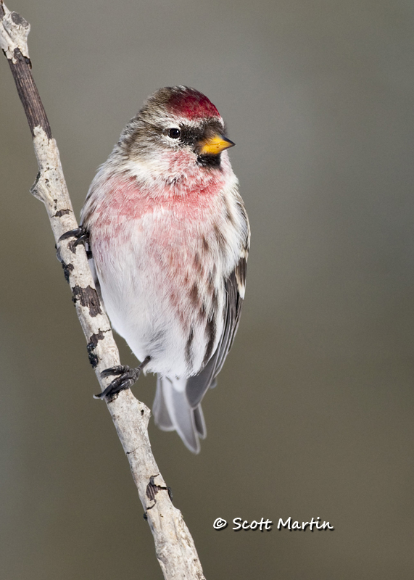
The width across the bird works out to 52 millimeters.
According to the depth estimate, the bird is 291 millimeters from the camera.
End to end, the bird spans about 120 millimeters.
